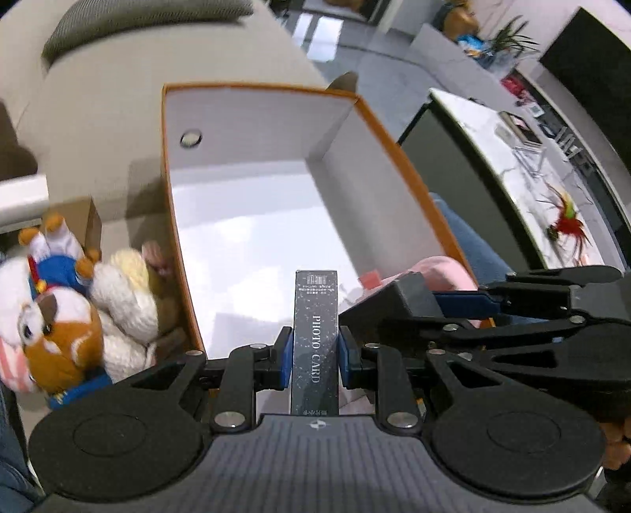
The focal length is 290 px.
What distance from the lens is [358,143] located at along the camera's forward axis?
26.7 cm

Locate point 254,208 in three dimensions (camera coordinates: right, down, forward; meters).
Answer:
(-0.066, -0.056, 0.305)

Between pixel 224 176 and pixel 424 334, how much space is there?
0.275 meters

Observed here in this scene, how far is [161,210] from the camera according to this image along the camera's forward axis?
0.263 metres

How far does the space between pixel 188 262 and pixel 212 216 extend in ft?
0.186

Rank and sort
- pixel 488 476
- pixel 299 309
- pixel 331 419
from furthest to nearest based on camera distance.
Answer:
pixel 299 309 → pixel 331 419 → pixel 488 476

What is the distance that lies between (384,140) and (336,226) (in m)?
0.112

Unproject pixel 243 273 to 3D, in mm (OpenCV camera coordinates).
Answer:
(-69, 11, 272)

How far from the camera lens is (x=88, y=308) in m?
0.129

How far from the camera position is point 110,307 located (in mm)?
151

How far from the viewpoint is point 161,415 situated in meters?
0.054

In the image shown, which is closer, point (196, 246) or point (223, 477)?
point (223, 477)

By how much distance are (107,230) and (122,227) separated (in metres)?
0.016

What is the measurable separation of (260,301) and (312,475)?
23.0 cm

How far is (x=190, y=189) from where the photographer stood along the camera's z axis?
0.284m

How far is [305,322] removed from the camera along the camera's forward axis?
0.131 metres

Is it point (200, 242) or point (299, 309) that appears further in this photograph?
point (200, 242)

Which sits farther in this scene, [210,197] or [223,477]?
[210,197]

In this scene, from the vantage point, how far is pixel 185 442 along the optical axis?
1.86 inches

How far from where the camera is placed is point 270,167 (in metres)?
0.337

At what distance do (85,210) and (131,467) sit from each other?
24.3 cm

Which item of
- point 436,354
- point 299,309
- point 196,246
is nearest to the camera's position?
point 436,354

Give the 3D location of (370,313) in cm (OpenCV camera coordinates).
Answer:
(2.6, 2.5, 13.8)
